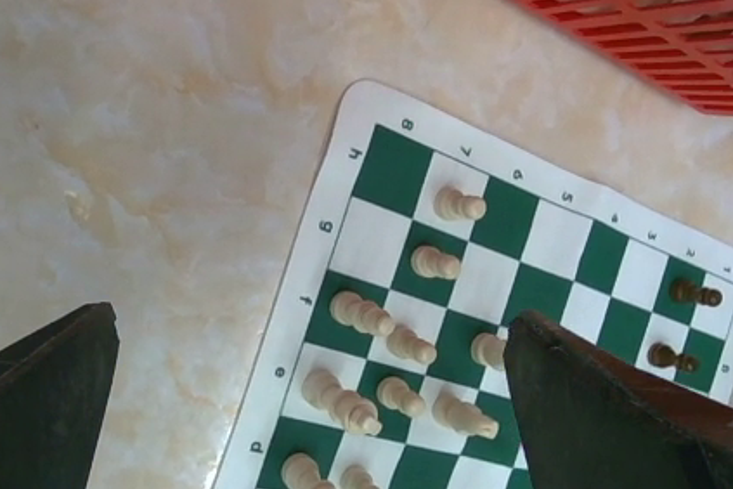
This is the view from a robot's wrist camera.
<question>How far in front of the tool tip does the cream turned chessmen located at (302, 477) sit along the gripper's pointing direction, ignoring sideways offset?</question>
<answer>4 centimeters</answer>
<question>how far do the fingers have to go forward to get to the board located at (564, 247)</question>
<answer>16 centimeters</answer>
<question>Lateral offset, tool tip to the board?</question>
<answer>right 15 centimeters</answer>
